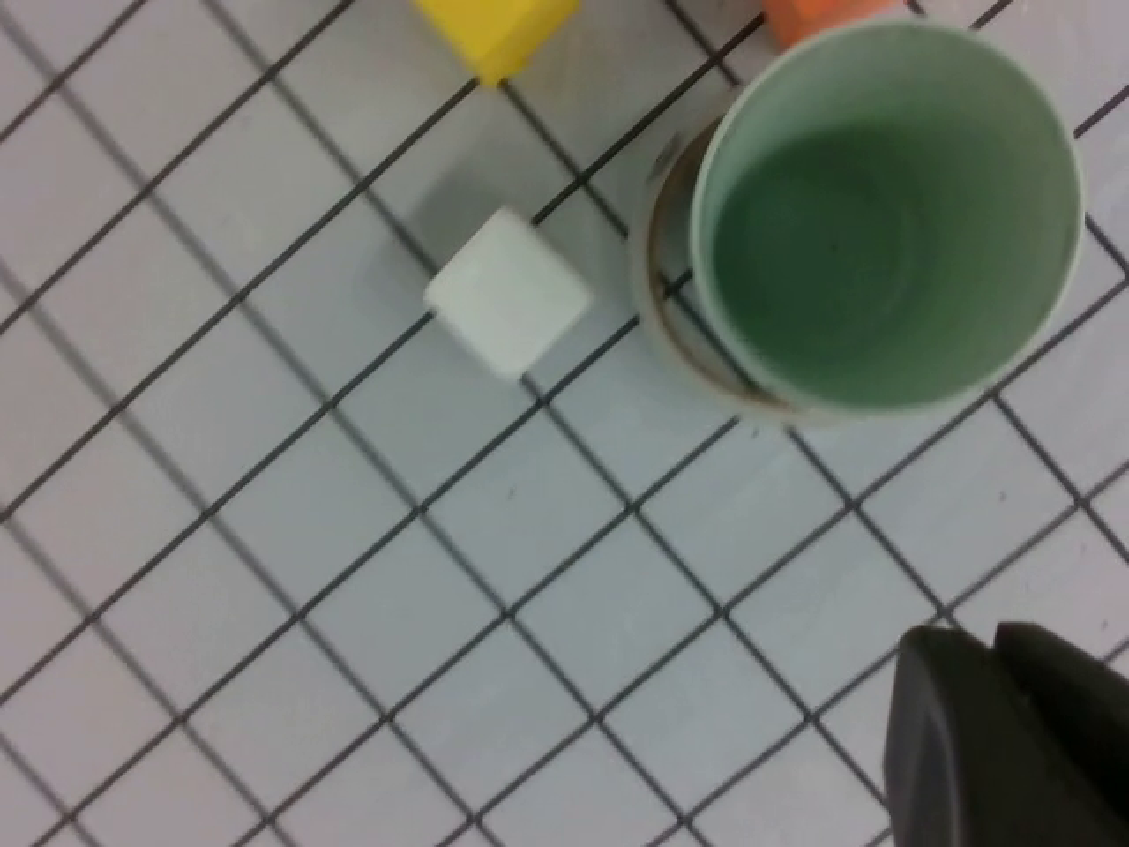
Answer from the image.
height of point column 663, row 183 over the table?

Point column 663, row 183 is 0.8in above the table.

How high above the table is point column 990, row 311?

Relative to the table, the height of point column 990, row 311 is 1.8in.

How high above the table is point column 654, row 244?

Point column 654, row 244 is 0.6in above the table.

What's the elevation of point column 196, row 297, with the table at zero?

Relative to the table, the height of point column 196, row 297 is 0.0in.

